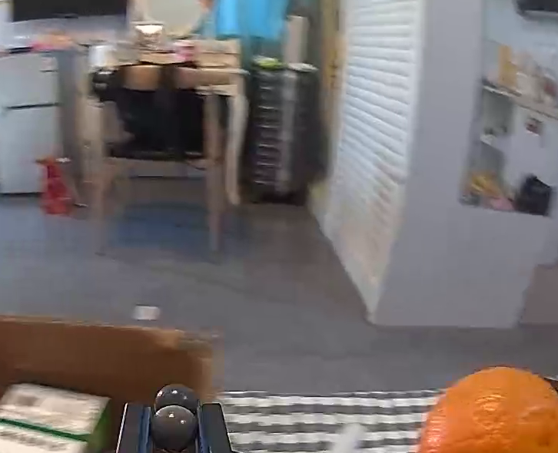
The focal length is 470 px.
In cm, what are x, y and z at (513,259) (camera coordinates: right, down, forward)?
(80.0, 7.9, 146.6)

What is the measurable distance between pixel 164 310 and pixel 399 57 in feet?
3.55

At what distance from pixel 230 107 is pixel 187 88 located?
77.9 cm

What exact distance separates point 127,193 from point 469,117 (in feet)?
5.78

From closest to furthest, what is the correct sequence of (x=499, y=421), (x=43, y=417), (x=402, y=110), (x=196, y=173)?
(x=499, y=421) < (x=43, y=417) < (x=402, y=110) < (x=196, y=173)

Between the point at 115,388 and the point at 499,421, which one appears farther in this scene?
the point at 115,388

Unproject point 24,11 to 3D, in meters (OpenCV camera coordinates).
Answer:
(-1.343, -1.288, 2.216)

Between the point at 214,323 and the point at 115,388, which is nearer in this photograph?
the point at 115,388

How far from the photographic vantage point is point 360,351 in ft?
4.53

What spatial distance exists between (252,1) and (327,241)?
138.5 centimetres

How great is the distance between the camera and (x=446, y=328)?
1545 millimetres

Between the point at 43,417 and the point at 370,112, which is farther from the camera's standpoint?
the point at 370,112

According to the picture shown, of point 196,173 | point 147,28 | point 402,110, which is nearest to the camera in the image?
point 402,110

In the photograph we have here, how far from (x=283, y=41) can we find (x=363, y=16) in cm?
93.0

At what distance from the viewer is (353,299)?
1.66 meters

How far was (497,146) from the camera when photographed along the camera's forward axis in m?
1.31

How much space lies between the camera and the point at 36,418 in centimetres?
27.9

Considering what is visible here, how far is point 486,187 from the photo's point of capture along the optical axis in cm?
135.9

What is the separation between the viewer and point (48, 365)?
31.1cm

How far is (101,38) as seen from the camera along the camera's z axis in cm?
239.0

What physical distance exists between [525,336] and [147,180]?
207.8 cm

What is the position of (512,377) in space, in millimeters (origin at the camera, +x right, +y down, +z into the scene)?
(74, 42, 129)

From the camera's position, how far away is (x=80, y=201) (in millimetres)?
2252
